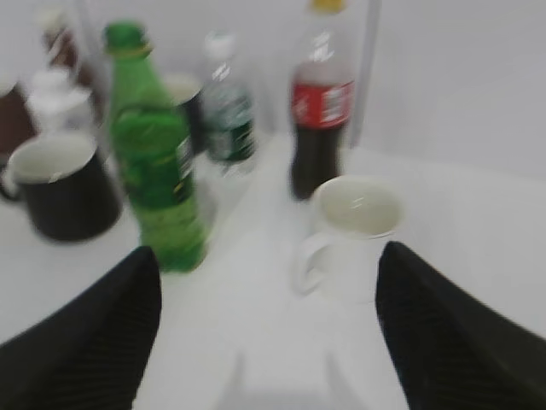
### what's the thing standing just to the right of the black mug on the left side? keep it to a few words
a green bottle

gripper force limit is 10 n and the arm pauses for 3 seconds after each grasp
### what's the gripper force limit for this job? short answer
10 n

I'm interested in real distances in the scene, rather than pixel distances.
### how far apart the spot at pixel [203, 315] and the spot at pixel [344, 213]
15.3 cm.

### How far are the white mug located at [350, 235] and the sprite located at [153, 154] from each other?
15.5 cm.

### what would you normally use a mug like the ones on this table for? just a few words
drinking hot drinks

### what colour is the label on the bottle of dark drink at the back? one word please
red

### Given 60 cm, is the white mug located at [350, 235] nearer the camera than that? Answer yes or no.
Yes.

